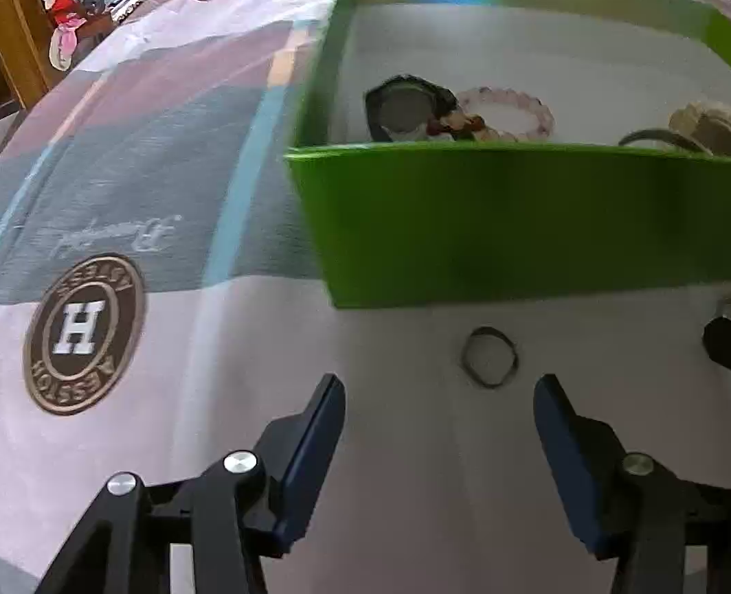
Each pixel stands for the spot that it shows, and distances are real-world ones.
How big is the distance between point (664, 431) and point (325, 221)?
13.4 cm

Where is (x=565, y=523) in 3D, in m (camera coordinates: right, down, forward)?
(0.059, 0.073, 0.108)

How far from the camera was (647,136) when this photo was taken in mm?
166

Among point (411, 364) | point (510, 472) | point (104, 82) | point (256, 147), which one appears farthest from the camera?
point (104, 82)

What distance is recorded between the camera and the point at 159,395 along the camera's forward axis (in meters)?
0.14

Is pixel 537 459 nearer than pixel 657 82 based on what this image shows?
Yes

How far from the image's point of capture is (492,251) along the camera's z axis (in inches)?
4.90

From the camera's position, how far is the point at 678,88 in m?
0.22

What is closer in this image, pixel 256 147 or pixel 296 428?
pixel 296 428

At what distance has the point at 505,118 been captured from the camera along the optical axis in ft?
0.67

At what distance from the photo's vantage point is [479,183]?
10.0cm

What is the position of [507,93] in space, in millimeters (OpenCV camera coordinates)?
(80, -120, 217)

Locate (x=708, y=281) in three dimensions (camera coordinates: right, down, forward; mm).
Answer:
(149, -5, 141)

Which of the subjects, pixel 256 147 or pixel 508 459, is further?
pixel 256 147

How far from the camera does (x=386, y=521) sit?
0.12 metres

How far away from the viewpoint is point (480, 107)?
212 millimetres

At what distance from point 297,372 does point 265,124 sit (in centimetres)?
15.1

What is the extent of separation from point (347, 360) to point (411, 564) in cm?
7.2

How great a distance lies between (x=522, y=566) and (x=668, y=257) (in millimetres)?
120

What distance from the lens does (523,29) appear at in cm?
22.8

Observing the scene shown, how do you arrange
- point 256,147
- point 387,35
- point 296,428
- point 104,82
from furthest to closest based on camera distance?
point 104,82
point 387,35
point 256,147
point 296,428

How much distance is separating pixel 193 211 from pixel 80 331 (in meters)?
0.08

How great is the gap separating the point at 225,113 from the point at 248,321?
15.2 cm
